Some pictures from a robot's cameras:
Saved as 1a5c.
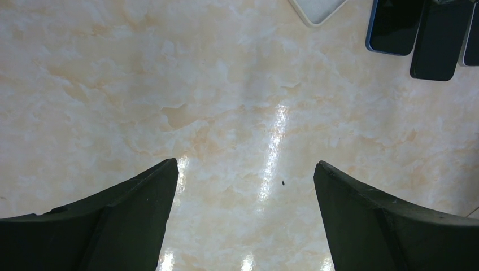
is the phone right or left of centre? right
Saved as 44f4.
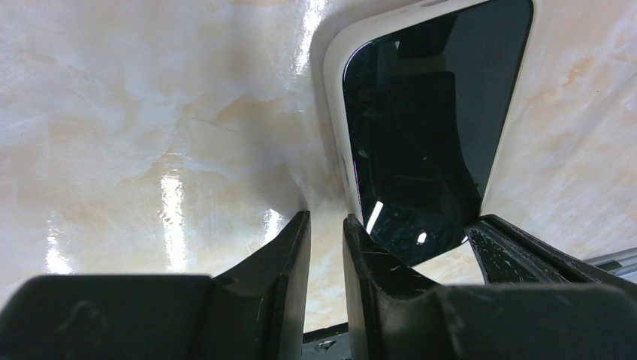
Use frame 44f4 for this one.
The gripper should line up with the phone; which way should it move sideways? right
